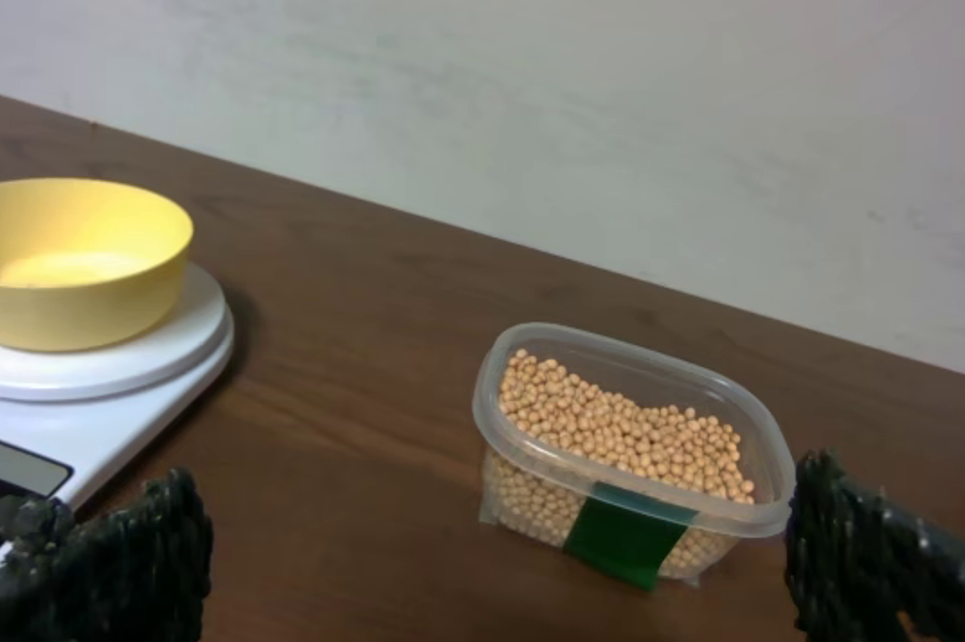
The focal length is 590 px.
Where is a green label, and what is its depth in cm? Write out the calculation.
Location: (622, 540)
Edges: (582, 508), (669, 551)
Span in the image = sqrt((669 - 582)^2 + (551 - 508)^2) = 97 px
Real span: about 4.6 cm
Depth = focal length * real span / span in the image = 590 * 4.6 / 97 = 28.0 cm
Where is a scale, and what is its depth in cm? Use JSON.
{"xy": [36, 421], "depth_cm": 26.6}
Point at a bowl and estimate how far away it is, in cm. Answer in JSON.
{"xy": [49, 252], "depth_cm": 33.1}
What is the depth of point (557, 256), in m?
0.60
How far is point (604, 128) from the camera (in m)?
0.54
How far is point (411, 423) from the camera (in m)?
0.35
